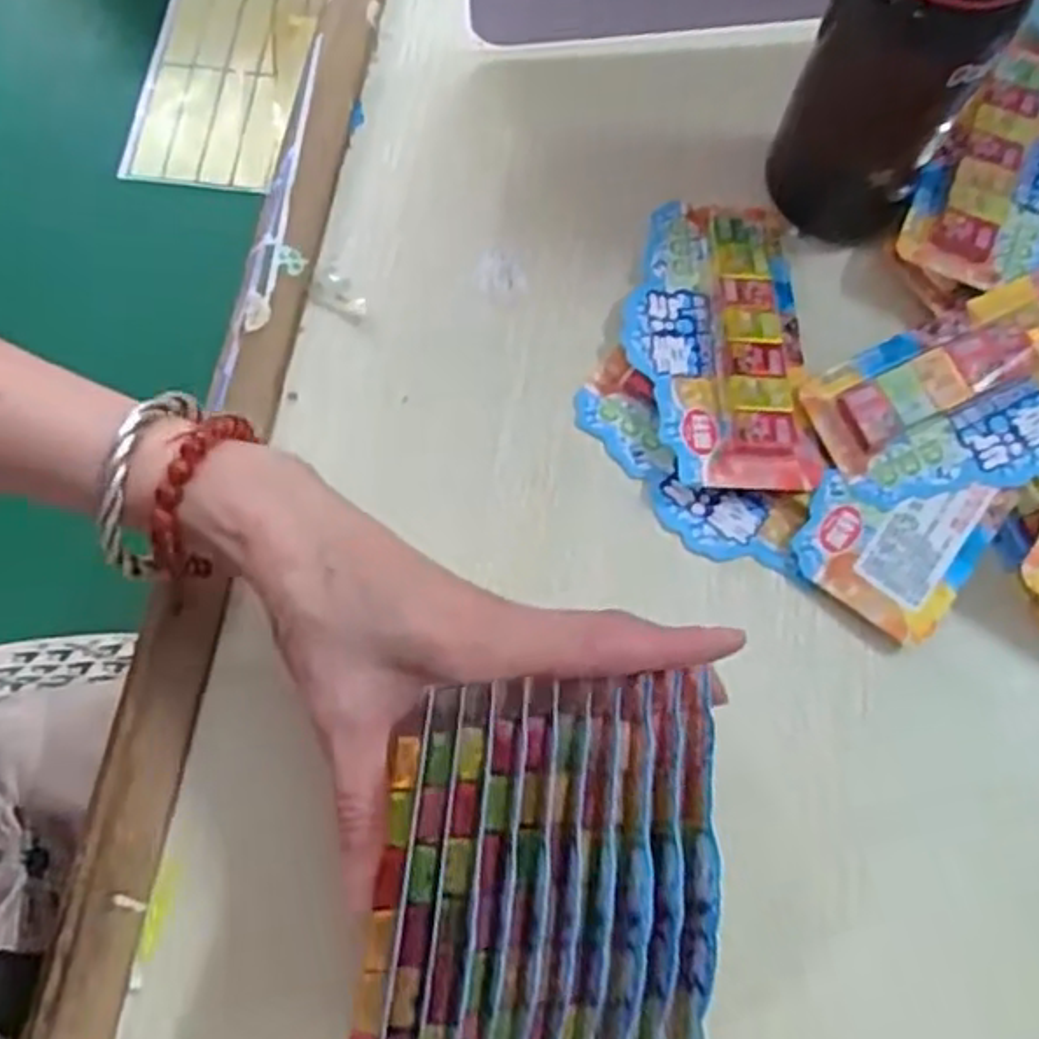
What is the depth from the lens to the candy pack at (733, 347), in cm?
42.9
